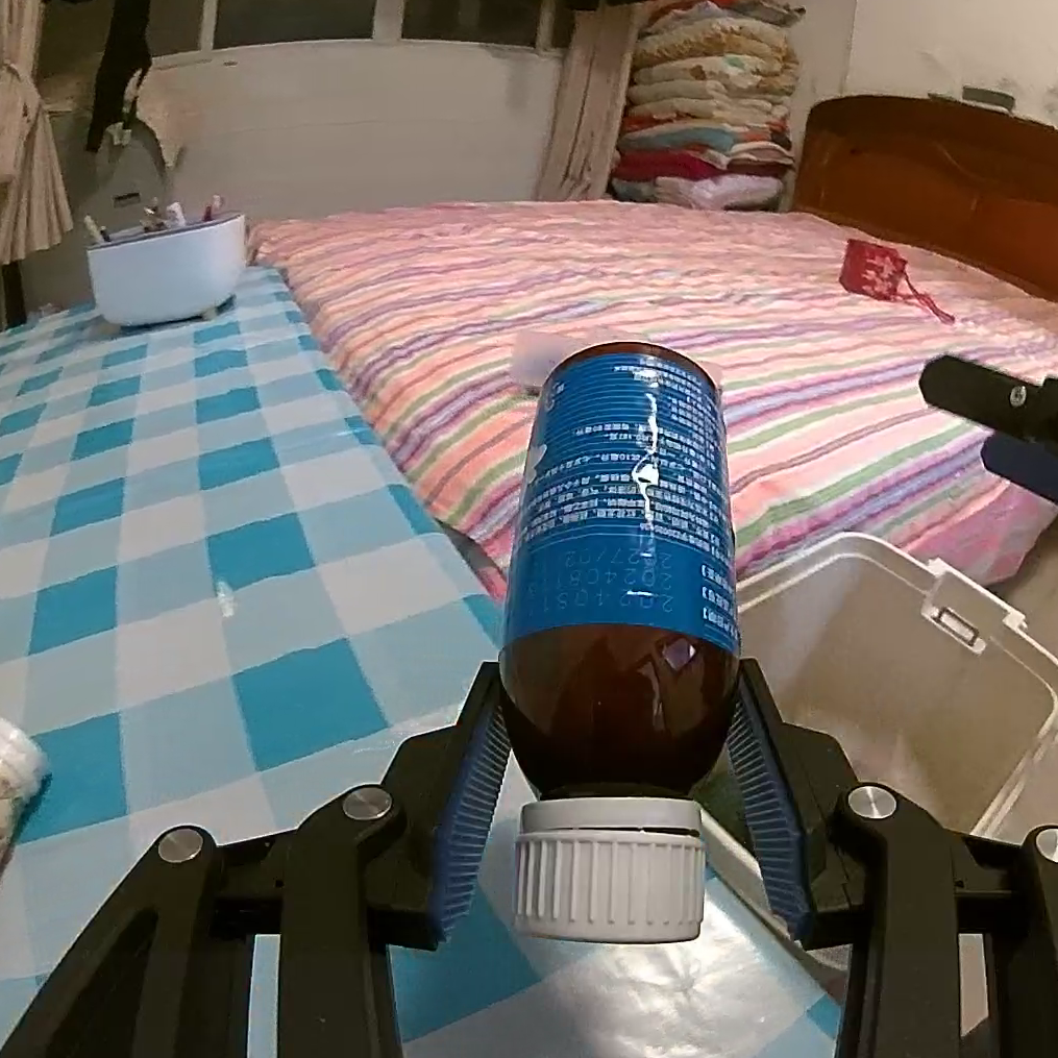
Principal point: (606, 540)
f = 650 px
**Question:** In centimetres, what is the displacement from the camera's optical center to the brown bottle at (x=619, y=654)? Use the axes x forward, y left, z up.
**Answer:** [9.0, -0.1, -1.8]

